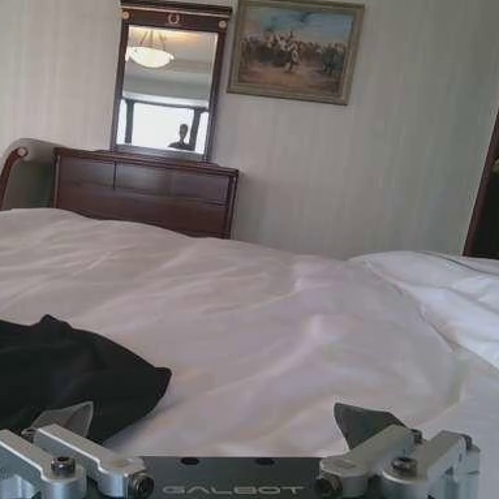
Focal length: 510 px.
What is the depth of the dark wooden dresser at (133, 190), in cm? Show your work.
True size ≈ 112.6 cm
Edge pixels: (56, 181), (233, 203)
Apparent size = √((233 - 56)² + (203 - 181)²) = 178 px
Depth = focal length · true size / apparent size = 510 · 112.6 / 178 = 322.6 cm
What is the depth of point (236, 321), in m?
0.698
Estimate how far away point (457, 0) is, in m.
3.162
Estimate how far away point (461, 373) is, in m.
0.641
